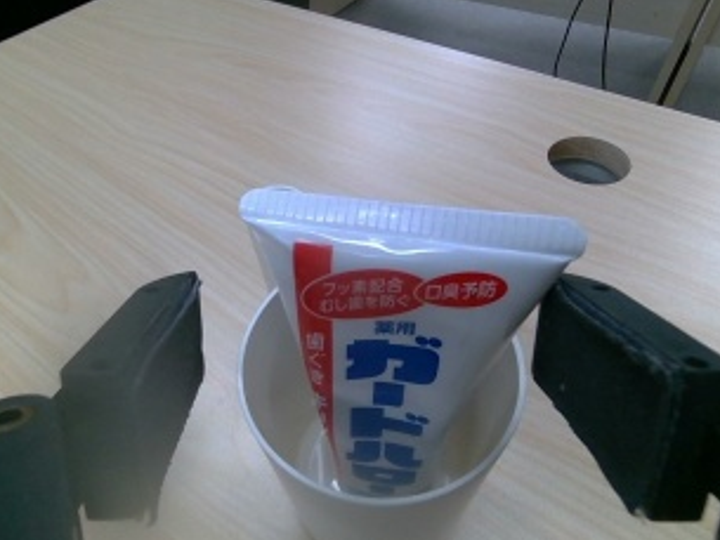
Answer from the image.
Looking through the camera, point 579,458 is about 215 mm away.
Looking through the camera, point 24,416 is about 60 mm away.
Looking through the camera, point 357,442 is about 128 mm away.
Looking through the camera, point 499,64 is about 431 mm away.
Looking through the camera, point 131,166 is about 358 mm away.
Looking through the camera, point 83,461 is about 66 mm away.
